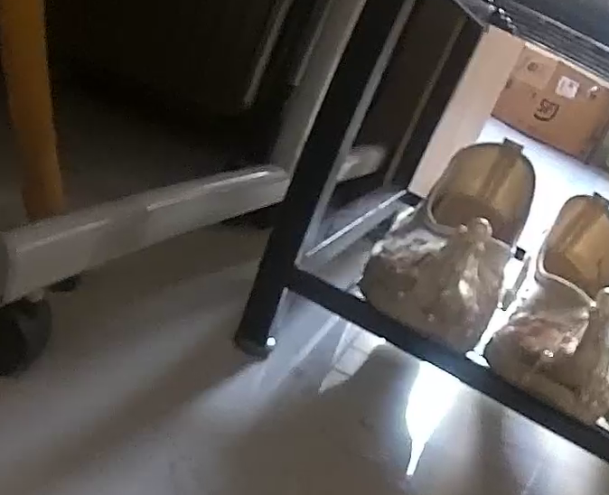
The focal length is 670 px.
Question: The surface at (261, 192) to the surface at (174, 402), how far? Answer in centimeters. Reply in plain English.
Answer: A straight line from the surface at (261, 192) to the surface at (174, 402) would be 19.2 cm long.

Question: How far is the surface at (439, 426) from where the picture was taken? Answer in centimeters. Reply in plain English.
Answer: Measured from the camera, the surface at (439, 426) is 40.6 cm away.

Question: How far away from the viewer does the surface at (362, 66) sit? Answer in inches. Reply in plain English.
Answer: The surface at (362, 66) sits 13.9 in from the camera.

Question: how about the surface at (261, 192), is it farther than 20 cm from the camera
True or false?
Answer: True

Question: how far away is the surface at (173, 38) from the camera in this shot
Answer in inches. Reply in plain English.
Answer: The surface at (173, 38) lies at roughly 22.0 in from the camera.

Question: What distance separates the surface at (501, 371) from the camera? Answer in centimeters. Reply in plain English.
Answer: The range from the camera to the surface at (501, 371) is 34.4 cm.

